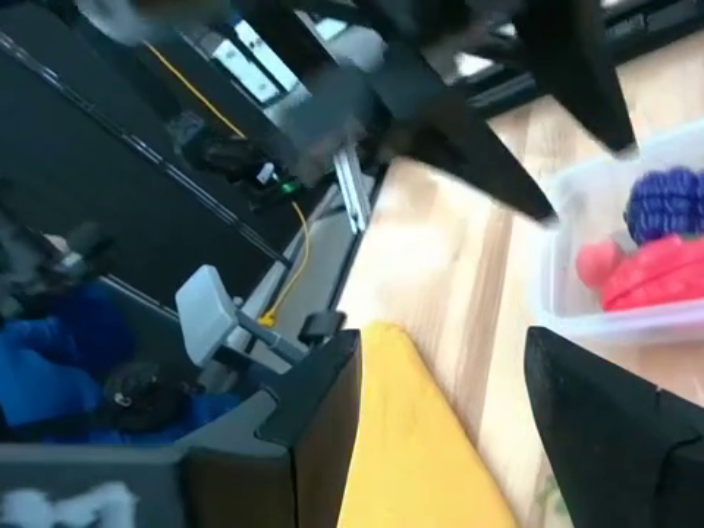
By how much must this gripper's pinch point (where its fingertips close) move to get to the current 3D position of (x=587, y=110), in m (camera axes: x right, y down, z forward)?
(0.082, -0.086, 0.091)

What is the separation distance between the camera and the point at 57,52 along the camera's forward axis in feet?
6.521

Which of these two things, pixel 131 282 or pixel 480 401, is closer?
pixel 480 401

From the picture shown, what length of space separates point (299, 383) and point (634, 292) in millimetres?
206

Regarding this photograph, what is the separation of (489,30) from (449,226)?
25.0cm

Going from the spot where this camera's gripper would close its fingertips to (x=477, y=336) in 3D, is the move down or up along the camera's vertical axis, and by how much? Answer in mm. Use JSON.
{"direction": "down", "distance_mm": 32}

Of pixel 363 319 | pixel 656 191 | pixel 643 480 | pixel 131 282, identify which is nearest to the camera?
pixel 643 480

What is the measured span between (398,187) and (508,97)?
14.8cm

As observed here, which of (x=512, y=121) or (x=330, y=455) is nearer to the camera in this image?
(x=330, y=455)

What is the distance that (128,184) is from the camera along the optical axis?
2.158 meters

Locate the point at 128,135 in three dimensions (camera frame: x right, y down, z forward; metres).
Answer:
(-0.962, -0.555, 2.143)

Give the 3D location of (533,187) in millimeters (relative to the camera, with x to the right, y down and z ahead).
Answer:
(72, -31, 183)

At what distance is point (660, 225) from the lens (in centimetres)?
23.5

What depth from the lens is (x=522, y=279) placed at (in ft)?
1.077

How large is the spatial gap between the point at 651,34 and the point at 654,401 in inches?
16.23

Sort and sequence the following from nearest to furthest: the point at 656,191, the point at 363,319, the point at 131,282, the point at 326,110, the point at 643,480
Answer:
the point at 643,480 < the point at 326,110 < the point at 656,191 < the point at 363,319 < the point at 131,282

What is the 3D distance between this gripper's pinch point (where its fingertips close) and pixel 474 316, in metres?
0.244

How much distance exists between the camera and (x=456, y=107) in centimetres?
16.9

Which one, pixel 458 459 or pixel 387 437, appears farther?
pixel 387 437

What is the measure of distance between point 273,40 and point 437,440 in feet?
1.346

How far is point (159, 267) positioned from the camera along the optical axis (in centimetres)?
223.4

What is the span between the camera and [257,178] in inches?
27.99

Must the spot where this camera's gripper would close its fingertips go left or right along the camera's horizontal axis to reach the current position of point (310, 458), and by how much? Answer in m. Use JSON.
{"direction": "left", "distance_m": 0.026}

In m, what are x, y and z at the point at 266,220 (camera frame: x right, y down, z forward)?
(-0.440, -0.225, 2.528)

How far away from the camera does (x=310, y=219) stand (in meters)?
2.635

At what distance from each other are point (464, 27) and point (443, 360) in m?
0.227

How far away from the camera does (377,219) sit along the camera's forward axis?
51.7cm
